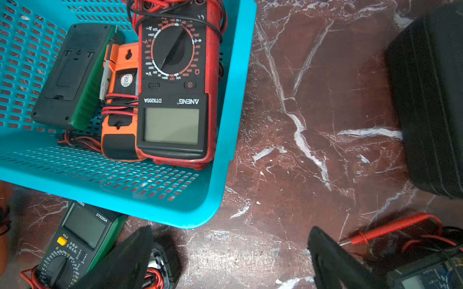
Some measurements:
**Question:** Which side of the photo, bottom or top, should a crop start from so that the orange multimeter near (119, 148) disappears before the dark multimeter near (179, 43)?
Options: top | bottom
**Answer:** bottom

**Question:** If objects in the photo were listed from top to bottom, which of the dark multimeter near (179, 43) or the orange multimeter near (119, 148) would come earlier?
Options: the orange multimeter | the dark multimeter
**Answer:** the dark multimeter

